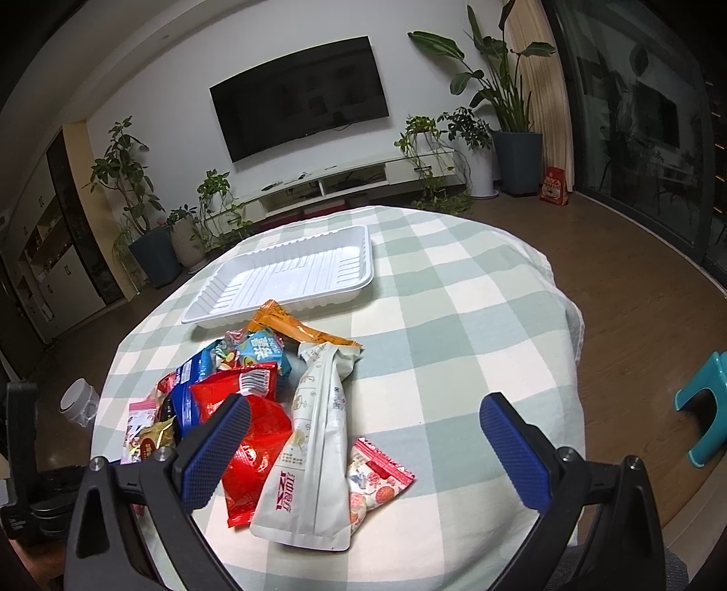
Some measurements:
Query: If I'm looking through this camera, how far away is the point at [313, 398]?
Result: Approx. 6.8 in.
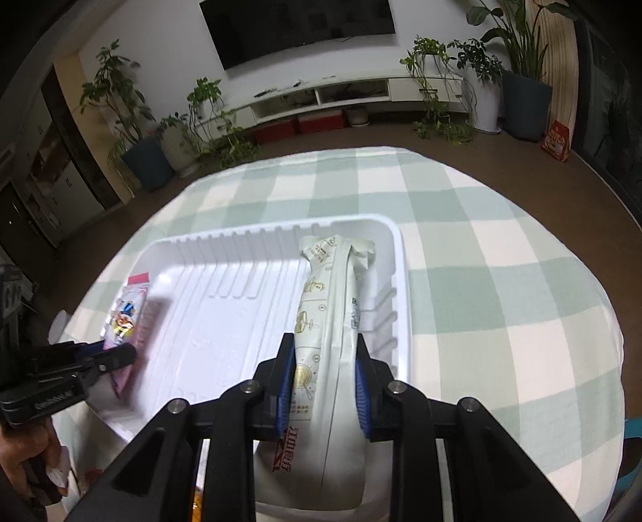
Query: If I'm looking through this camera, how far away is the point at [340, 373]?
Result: Approx. 4.0 in.
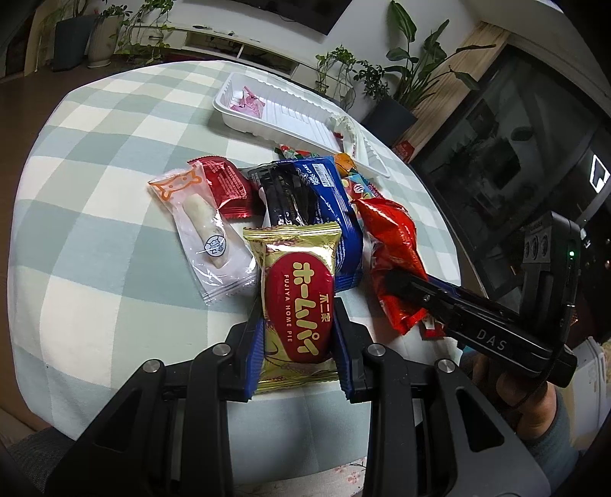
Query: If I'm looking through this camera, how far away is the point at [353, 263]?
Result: Approx. 7.2 in.
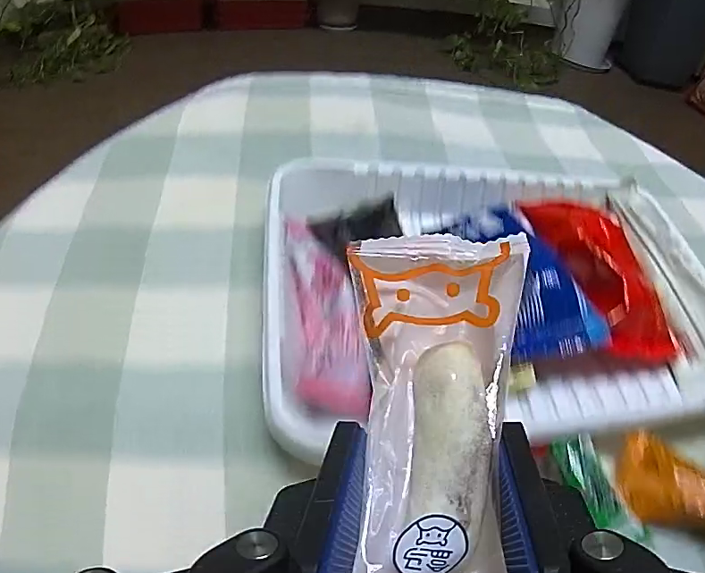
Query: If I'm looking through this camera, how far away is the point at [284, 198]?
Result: Approx. 14.2 in.
